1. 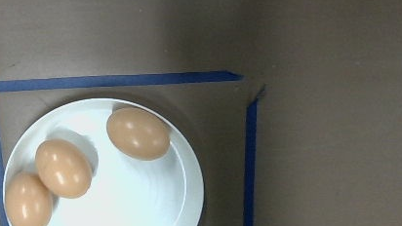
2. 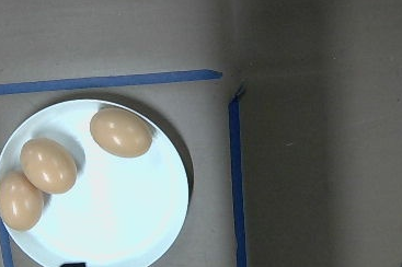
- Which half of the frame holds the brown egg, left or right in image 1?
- left
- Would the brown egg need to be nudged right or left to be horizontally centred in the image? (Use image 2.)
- right
